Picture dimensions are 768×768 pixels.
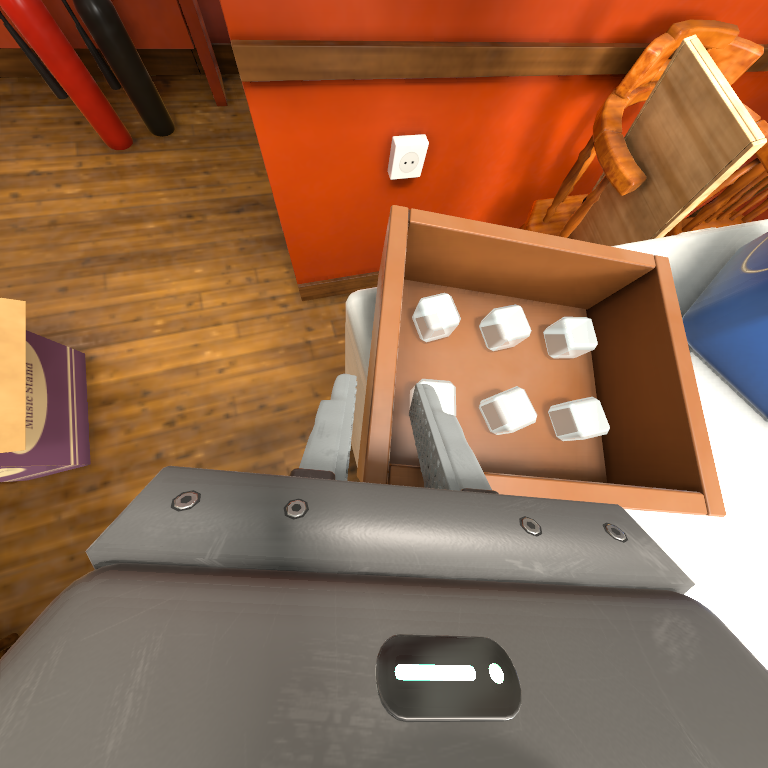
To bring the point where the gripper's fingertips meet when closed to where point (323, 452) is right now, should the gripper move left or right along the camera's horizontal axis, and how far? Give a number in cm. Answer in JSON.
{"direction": "left", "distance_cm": 1.9}

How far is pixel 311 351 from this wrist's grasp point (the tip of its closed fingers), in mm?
998

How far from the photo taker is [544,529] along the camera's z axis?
0.06 meters

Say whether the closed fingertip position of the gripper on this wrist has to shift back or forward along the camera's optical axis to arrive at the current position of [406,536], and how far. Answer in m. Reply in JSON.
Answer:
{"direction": "back", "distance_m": 0.099}

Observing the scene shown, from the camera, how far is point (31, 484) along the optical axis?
0.87 metres

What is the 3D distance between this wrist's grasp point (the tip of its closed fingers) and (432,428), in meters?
0.05

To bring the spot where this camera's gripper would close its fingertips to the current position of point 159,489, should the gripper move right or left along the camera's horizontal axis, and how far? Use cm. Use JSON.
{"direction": "left", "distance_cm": 4.4}

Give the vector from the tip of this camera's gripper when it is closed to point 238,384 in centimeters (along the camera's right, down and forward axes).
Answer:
(-54.0, -0.4, 87.5)

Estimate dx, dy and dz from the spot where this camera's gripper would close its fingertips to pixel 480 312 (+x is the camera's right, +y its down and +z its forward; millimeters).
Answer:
(81, -66, 78)

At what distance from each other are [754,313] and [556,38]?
0.72 m

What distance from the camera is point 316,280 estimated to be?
1.07 metres

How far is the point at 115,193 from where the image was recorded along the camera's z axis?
1160 mm

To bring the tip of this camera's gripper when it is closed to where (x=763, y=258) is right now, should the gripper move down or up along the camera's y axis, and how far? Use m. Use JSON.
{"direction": "up", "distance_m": 0.117}

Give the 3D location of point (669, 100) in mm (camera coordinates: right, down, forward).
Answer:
(484, -481, 469)

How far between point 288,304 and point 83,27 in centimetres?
124.7

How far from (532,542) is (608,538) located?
19mm

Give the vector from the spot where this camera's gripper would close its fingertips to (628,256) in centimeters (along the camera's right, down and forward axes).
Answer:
(16.8, -9.4, 3.8)

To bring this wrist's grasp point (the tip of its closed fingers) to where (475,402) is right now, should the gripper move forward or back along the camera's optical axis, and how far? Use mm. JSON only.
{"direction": "forward", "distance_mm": 57}

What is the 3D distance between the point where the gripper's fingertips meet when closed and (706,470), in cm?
18.6

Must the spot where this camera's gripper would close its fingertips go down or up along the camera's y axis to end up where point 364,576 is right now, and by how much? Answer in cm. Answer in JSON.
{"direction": "down", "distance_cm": 2.7}
